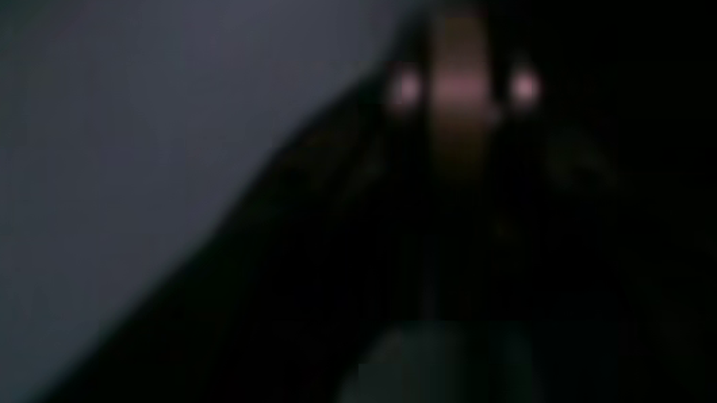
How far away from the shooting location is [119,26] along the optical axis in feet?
0.517

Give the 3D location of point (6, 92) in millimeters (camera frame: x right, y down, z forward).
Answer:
(-77, -25, 173)

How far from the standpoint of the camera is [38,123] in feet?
0.561

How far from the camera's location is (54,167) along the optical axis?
0.171 m

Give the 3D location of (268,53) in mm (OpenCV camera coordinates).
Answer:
(-17, -29, 144)

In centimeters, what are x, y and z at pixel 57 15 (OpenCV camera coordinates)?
(-6.4, -4.0, 16.4)

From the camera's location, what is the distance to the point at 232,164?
0.152 meters

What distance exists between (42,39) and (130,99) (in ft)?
0.085

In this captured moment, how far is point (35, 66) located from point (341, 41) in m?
0.074

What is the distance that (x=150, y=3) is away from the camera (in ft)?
0.503

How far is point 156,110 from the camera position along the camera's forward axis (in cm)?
15.7

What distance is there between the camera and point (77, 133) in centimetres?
16.7

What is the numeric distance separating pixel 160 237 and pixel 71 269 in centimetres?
2.6

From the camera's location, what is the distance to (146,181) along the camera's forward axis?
16.2 cm

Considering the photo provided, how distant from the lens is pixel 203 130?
6.04 inches

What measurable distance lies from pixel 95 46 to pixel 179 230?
4.3cm
